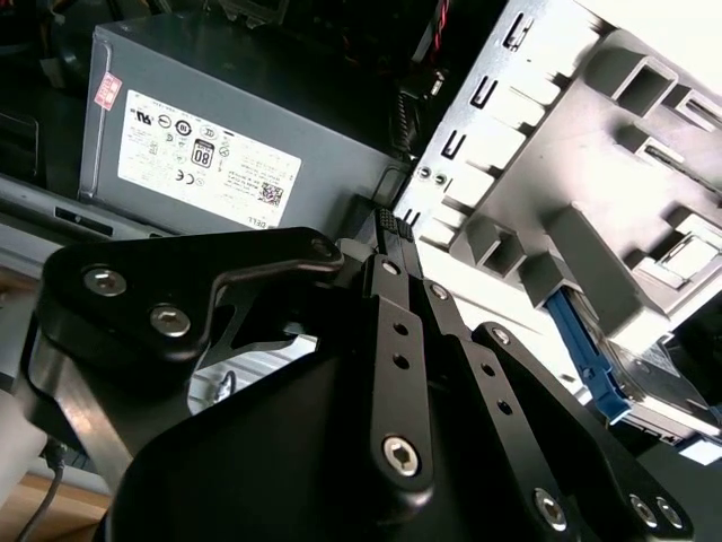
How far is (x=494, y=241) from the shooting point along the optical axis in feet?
1.14

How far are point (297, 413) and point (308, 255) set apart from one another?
45 mm

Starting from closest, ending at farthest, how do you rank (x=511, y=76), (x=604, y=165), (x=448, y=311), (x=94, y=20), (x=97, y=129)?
(x=448, y=311)
(x=511, y=76)
(x=97, y=129)
(x=94, y=20)
(x=604, y=165)

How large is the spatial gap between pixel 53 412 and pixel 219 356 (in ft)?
0.10

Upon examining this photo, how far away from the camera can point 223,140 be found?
0.638ft

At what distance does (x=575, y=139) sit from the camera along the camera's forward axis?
13.31 inches

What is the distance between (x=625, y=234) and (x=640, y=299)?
0.474ft

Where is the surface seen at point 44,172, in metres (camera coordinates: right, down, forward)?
(-0.152, -0.046, 0.213)

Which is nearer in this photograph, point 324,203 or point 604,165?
point 324,203

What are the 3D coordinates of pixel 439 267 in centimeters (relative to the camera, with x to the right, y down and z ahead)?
(7.4, -0.2, 41.3)

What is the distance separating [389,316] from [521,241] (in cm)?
32.2

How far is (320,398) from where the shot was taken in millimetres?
78

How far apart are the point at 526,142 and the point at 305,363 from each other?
315 mm

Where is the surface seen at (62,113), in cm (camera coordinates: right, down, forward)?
(-20.6, -10.8, 30.7)

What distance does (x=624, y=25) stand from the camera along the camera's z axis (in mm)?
296

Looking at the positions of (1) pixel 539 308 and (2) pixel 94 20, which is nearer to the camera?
(2) pixel 94 20

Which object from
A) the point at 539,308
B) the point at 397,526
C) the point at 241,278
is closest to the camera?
the point at 397,526

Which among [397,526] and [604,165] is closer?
[397,526]

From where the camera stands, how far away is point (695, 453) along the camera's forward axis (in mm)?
299

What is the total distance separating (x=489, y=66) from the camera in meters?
0.16

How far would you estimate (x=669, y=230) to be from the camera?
0.38 m

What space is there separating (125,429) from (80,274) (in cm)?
2.6

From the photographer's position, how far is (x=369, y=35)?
11.38 inches
